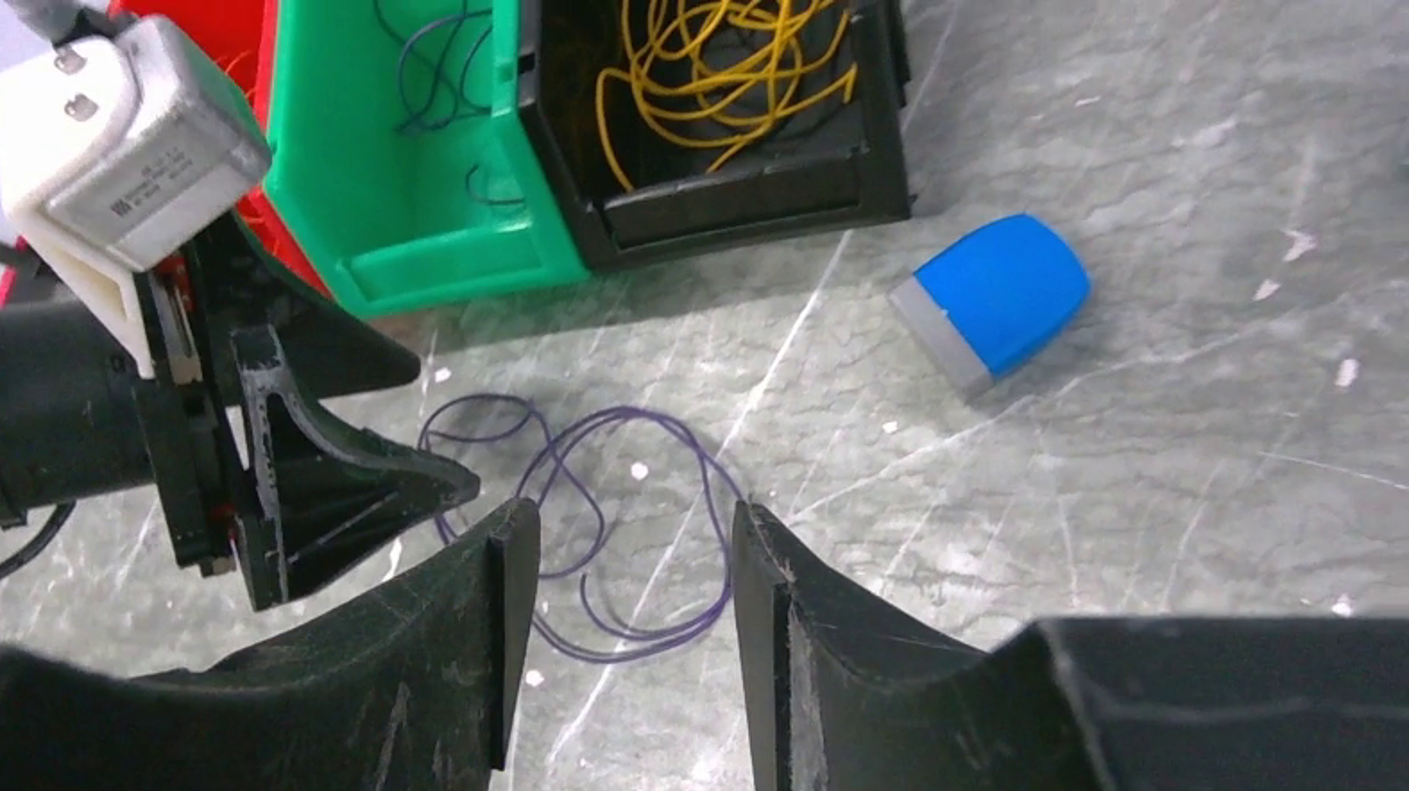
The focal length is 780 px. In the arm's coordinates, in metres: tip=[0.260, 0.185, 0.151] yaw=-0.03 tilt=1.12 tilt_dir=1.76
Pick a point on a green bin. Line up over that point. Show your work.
Green bin: at (419, 213)
Going straight down, the gripper lands at: (814, 552)
Error right in the picture ≈ -0.183 m
Error up in the picture ≈ 0.165 m
Picture right, in the arm's axes = (cos(yaw), sin(yaw)) = (cos(-0.03), sin(-0.03)) = (1.000, -0.030)
Picture up, in the arm's axes = (-sin(yaw), cos(yaw)) = (0.030, 1.000)
Move = error right · picture right + error up · picture up = -0.183 · (1.000, -0.030) + 0.165 · (0.030, 1.000) = (-0.178, 0.170) m
Target = tip + move = (0.260, 0.185) + (-0.178, 0.170) = (0.082, 0.355) m
Distance to move = √((-0.178)² + 0.170²) = 0.246 m
Lined up before the move (within 0.02 m)? 0.246 ≥ 0.02, so no
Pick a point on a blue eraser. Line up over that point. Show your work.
Blue eraser: at (989, 299)
Going straight down, the gripper lands at: (814, 552)
Error right in the picture ≈ 0.065 m
Error up in the picture ≈ 0.077 m
Picture right, in the arm's axes = (cos(yaw), sin(yaw)) = (cos(-0.03), sin(-0.03)) = (1.000, -0.030)
Picture up, in the arm's axes = (-sin(yaw), cos(yaw)) = (0.030, 1.000)
Move = error right · picture right + error up · picture up = 0.065 · (1.000, -0.030) + 0.077 · (0.030, 1.000) = (0.067, 0.075) m
Target = tip + move = (0.260, 0.185) + (0.067, 0.075) = (0.327, 0.260) m
Distance to move = √(0.067² + 0.075²) = 0.101 m
Lined up before the move (within 0.02 m)? 0.101 ≥ 0.02, so no
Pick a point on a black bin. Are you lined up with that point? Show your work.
Black bin: at (815, 179)
Going straight down, the gripper lands at: (814, 552)
Error right in the picture ≈ 0.015 m
Error up in the picture ≈ 0.120 m
Picture right, in the arm's axes = (cos(yaw), sin(yaw)) = (cos(-0.03), sin(-0.03)) = (1.000, -0.030)
Picture up, in the arm's axes = (-sin(yaw), cos(yaw)) = (0.030, 1.000)
Move = error right · picture right + error up · picture up = 0.015 · (1.000, -0.030) + 0.120 · (0.030, 1.000) = (0.019, 0.120) m
Target = tip + move = (0.260, 0.185) + (0.019, 0.120) = (0.279, 0.305) m
Distance to move = √(0.019² + 0.120²) = 0.121 m
Lined up (within 0.02 m)? 0.121 ≥ 0.02, so no
